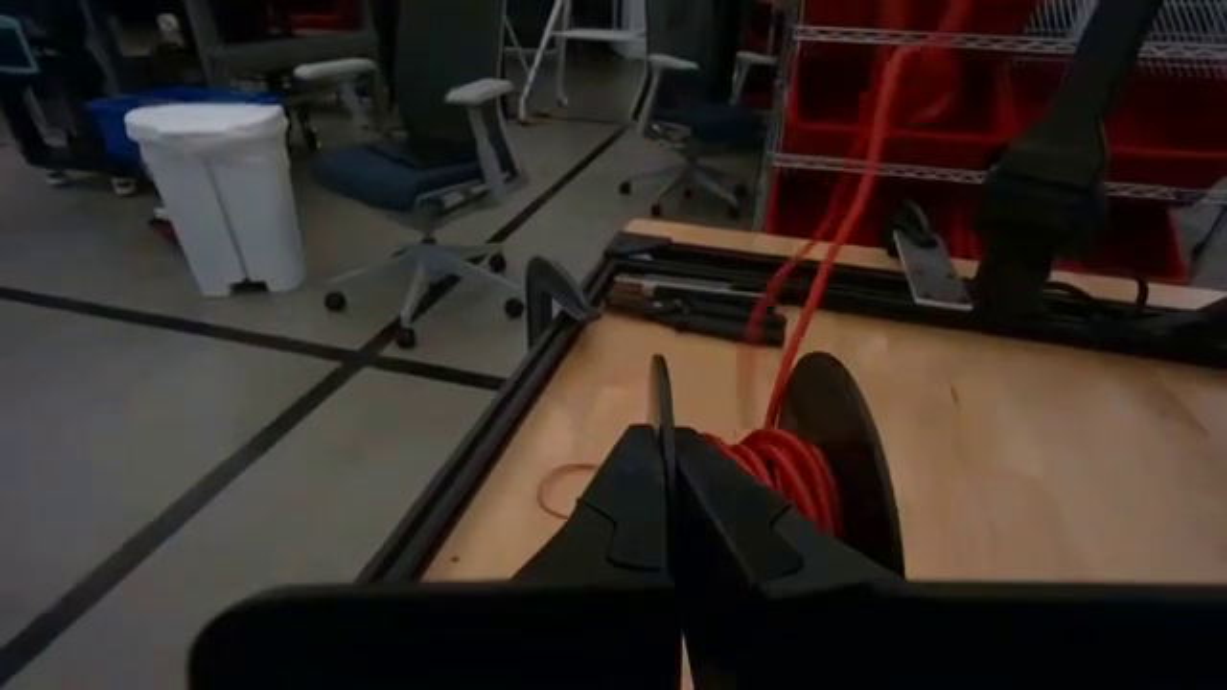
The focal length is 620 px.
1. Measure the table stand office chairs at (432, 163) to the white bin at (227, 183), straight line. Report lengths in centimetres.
71.2 cm.
